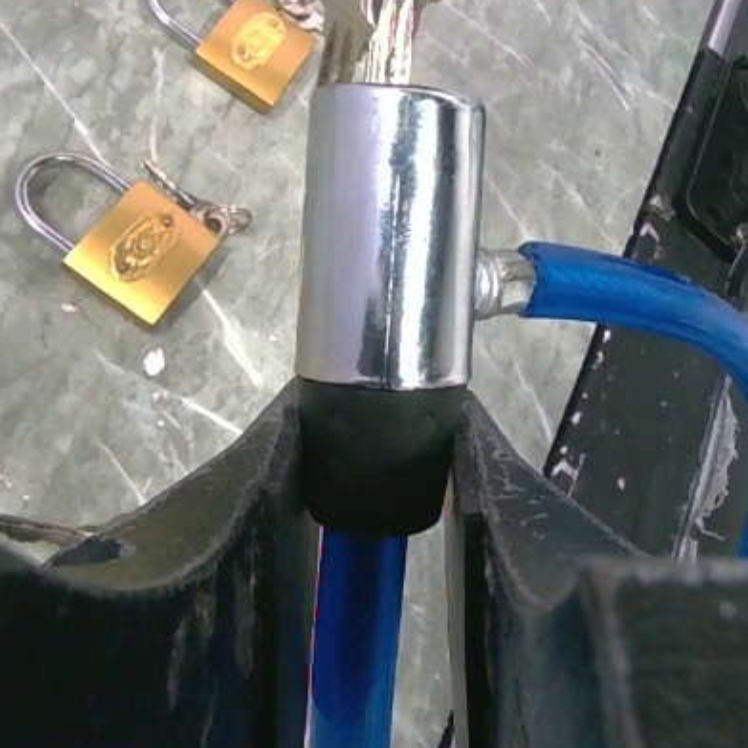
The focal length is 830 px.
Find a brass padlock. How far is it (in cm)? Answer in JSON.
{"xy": [136, 259], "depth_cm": 24.1}
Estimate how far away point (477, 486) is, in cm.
9.7
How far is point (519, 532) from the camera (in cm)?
8.3
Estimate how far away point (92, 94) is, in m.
0.264
